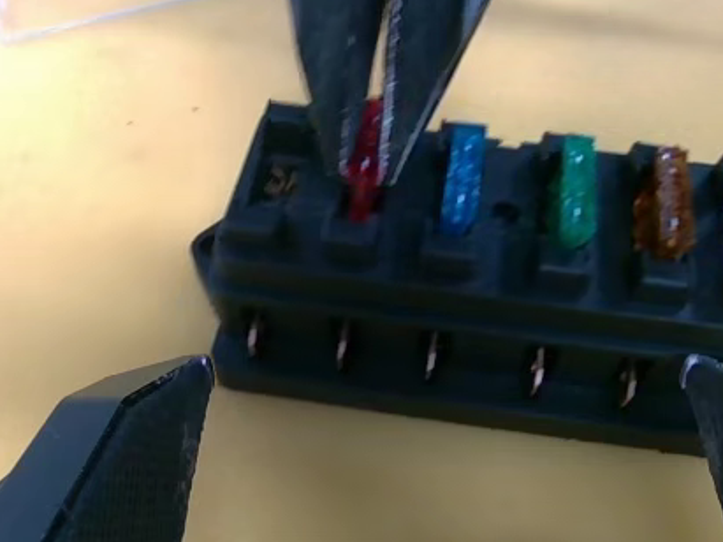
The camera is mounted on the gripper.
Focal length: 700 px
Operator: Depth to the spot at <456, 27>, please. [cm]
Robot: I'd estimate 9.2 cm.
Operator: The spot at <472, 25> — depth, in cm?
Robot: Depth: 9.4 cm.
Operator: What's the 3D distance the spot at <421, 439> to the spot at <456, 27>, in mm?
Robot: They're about 70 mm apart.
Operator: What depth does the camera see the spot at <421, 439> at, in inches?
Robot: 4.9 in or so.
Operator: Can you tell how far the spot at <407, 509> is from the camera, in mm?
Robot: It's 116 mm away.
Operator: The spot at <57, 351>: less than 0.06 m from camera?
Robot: No.
